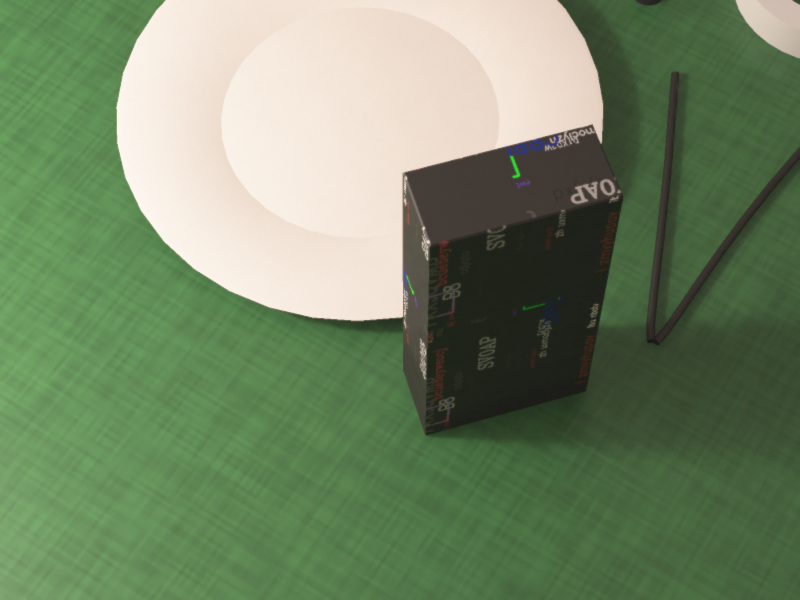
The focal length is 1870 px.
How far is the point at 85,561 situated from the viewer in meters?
0.917

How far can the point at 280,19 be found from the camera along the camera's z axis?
1071mm

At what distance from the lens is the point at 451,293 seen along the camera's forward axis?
825 millimetres

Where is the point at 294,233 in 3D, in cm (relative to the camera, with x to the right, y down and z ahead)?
(-5.7, -3.6, 100.1)

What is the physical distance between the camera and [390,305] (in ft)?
3.180

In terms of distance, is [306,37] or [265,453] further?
[306,37]

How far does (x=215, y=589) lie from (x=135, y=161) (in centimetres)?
24.5

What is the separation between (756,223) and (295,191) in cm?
25.0

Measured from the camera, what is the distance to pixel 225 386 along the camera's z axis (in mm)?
963

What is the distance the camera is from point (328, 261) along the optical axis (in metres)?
0.988

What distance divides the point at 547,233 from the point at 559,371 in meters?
0.142

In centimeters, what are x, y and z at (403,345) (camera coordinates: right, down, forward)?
(0.2, 2.3, 94.0)

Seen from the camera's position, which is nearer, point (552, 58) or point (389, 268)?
point (389, 268)

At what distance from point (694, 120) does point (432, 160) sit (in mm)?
149

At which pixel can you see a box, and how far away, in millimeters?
(505, 276), 826 millimeters

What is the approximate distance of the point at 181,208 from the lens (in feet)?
3.282

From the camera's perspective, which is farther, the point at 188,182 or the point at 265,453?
the point at 188,182

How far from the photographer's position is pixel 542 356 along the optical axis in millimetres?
909
